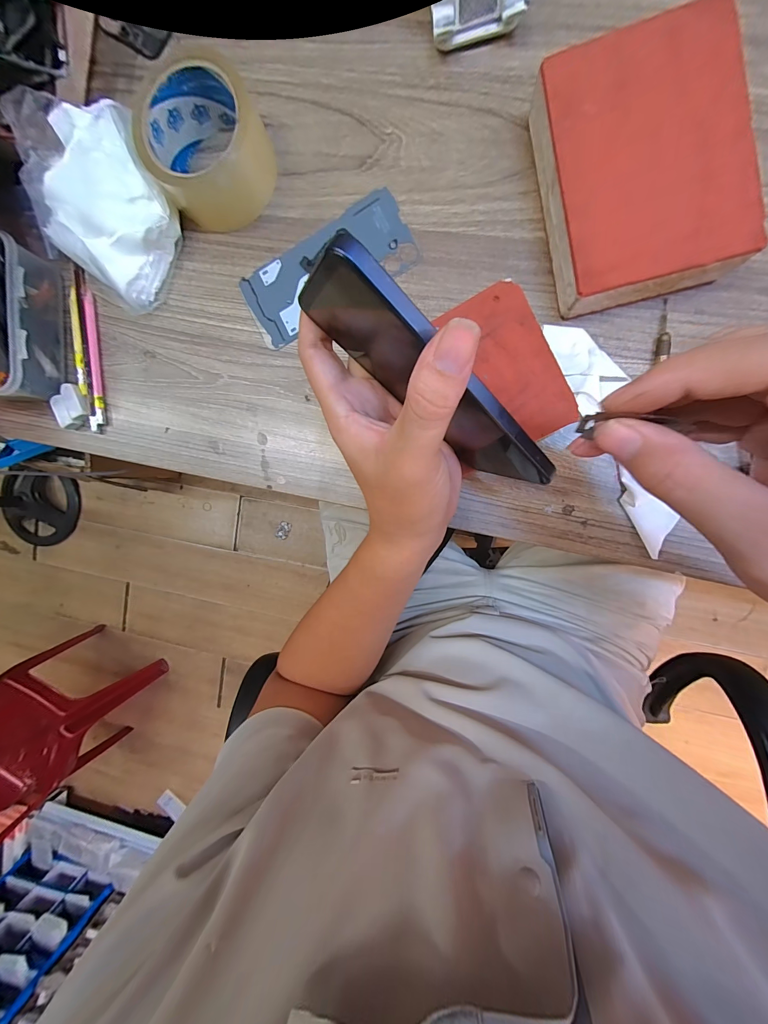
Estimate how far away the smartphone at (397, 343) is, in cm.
19.4
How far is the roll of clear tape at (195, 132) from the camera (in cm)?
28.2
